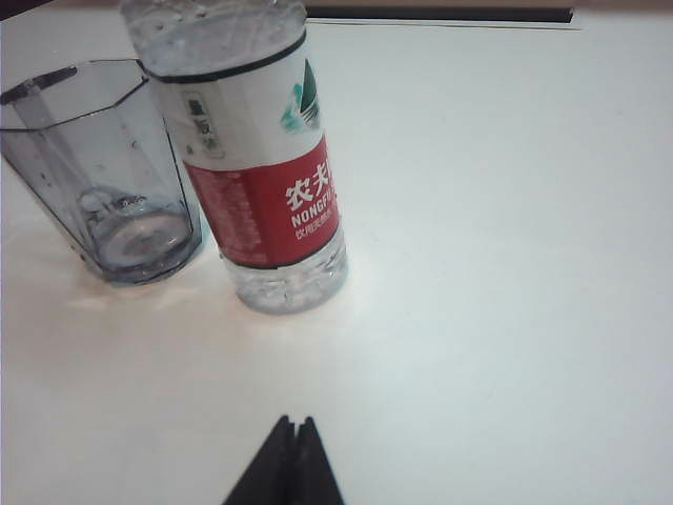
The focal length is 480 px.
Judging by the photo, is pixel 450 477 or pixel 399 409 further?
pixel 399 409

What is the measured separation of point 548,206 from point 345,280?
128 millimetres

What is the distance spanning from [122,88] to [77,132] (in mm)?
57

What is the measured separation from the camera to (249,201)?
19.2 centimetres

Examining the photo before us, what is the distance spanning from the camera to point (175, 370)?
0.737 ft

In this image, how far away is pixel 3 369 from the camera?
0.780ft

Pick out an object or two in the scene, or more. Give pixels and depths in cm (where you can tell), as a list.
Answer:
- table [504, 263]: 25.0 cm
- mineral water bottle [264, 158]
- mug [100, 168]: 21.9 cm

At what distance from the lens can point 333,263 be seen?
23.8 cm

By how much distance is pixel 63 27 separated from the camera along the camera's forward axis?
72.0 centimetres

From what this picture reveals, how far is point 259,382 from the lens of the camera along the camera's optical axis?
215 mm

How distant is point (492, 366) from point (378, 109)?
0.839 ft

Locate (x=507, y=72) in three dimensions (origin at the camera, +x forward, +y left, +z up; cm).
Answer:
(42.1, -14.4, 15.7)

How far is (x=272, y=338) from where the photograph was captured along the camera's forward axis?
23.2 cm

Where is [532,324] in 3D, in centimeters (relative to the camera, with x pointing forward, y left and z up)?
(22.0, -8.7, -3.4)

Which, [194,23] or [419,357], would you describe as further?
[419,357]

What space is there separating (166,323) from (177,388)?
0.139ft

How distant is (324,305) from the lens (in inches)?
9.60

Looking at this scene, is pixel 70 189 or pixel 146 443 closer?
pixel 146 443
